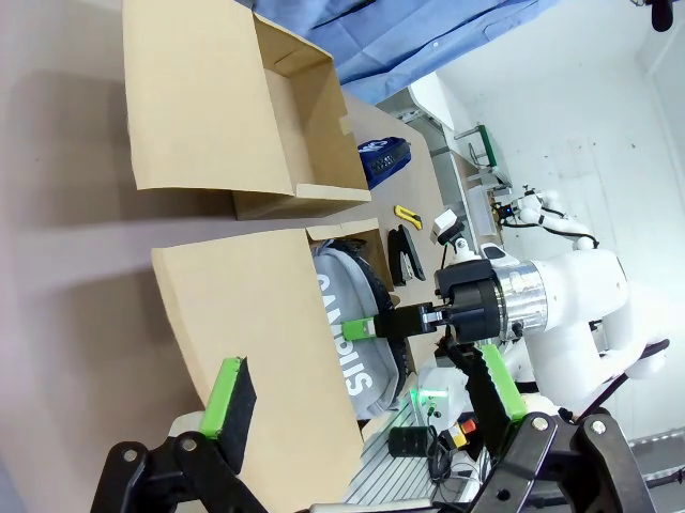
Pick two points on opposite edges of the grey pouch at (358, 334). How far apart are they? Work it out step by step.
Actual size ≈ 20.6 cm
Opposite edges: (330, 247), (383, 411)
Size in the image = √((383 − 330)² + (411 − 247)²) = 172 px
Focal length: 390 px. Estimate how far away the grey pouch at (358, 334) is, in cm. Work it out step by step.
Distance from the camera = focal length × actual size ÷ size in the image = 390 × 20.6 ÷ 172 = 46.7 cm
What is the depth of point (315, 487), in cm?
27.6
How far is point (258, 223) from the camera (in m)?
0.457
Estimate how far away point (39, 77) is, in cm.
24.0
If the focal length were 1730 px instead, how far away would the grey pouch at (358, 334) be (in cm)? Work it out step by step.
Distance from the camera = focal length × actual size ÷ size in the image = 1730 × 20.6 ÷ 172 = 207.2 cm
